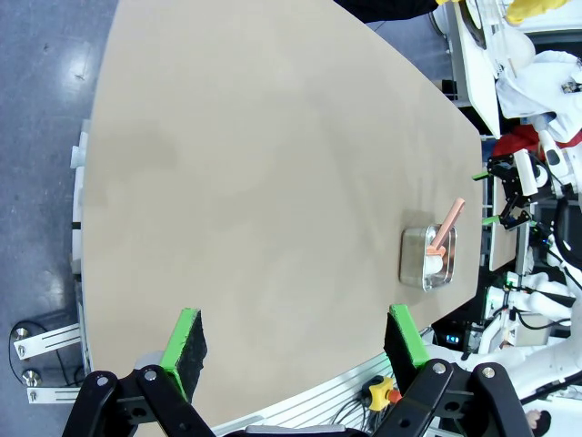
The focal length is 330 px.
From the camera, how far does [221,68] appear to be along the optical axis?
32.0 centimetres

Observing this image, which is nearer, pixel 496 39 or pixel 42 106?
pixel 42 106

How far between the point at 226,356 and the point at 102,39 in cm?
114.0

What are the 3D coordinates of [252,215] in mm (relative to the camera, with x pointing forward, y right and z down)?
(358, -41, -9)

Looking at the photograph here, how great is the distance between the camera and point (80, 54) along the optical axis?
0.862 meters

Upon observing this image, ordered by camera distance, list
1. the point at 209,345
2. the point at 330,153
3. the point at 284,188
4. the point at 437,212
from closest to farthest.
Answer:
the point at 209,345 < the point at 284,188 < the point at 330,153 < the point at 437,212

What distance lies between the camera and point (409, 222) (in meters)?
0.624

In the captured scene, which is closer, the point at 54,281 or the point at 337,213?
the point at 337,213

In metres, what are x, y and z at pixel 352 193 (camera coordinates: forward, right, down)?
(0.484, 0.093, -0.045)

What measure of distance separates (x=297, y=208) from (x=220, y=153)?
124 mm

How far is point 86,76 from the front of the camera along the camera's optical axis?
89.3cm

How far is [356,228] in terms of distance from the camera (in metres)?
0.495

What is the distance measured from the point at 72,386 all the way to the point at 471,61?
1.934 m

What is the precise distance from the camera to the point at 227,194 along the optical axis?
1.099ft

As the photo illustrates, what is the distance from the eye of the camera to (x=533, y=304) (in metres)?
1.598

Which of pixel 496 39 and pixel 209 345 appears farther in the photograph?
pixel 496 39

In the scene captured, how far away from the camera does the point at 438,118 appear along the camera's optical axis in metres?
0.742

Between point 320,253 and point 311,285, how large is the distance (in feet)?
0.146

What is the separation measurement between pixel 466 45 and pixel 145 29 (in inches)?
50.15

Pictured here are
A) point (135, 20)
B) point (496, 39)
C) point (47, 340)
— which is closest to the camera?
point (135, 20)

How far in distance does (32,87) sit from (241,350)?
1.049 m

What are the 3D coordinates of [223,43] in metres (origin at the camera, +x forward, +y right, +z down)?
(0.318, -0.072, -0.196)

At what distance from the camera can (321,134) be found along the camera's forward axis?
1.418ft
